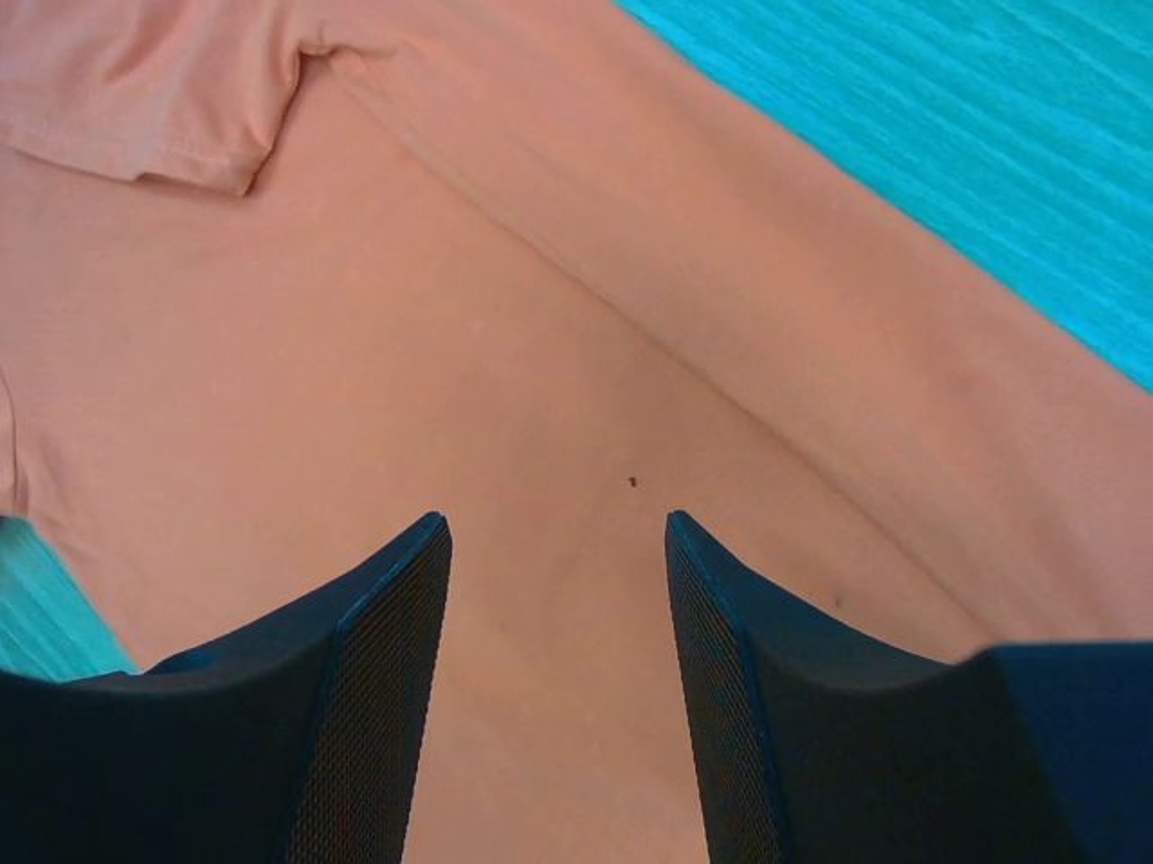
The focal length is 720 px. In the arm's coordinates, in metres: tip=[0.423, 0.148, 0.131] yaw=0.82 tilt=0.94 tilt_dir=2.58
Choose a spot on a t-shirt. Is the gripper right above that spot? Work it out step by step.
T-shirt: at (494, 274)
Going straight down, the gripper lands at: (646, 501)
Error right in the picture ≈ -0.056 m
Error up in the picture ≈ 0.087 m
Picture right, in the arm's axes = (cos(yaw), sin(yaw)) = (cos(0.82), sin(0.82)) = (0.682, 0.731)
Picture up, in the arm's axes = (-sin(yaw), cos(yaw)) = (-0.731, 0.682)
Move = error right × picture right + error up × picture up = -0.056 × (0.682, 0.731) + 0.087 × (-0.731, 0.682) = (-0.102, 0.018) m
Goal = tip + move = (0.423, 0.148) + (-0.102, 0.018) = (0.321, 0.166) m
Length of the move = √((-0.102)² + 0.018²) = 0.104 m
Lined up (within 0.02 m)? 0.104 ≥ 0.02, so no
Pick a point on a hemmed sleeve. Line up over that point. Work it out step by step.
Hemmed sleeve: at (121, 89)
Going straight down, the gripper lands at: (646, 501)
Error right in the picture ≈ -0.239 m
Error up in the picture ≈ 0.189 m
Picture right, in the arm's axes = (cos(yaw), sin(yaw)) = (cos(0.82), sin(0.82)) = (0.682, 0.731)
Picture up, in the arm's axes = (-sin(yaw), cos(yaw)) = (-0.731, 0.682)
Move = error right × picture right + error up × picture up = -0.239 × (0.682, 0.731) + 0.189 × (-0.731, 0.682) = (-0.301, -0.046) m
Goal = tip + move = (0.423, 0.148) + (-0.301, -0.046) = (0.122, 0.102) m
Length of the move = √((-0.301)² + (-0.046)²) = 0.304 m
Already lined up (within 0.02 m)? 0.304 ≥ 0.02, so no
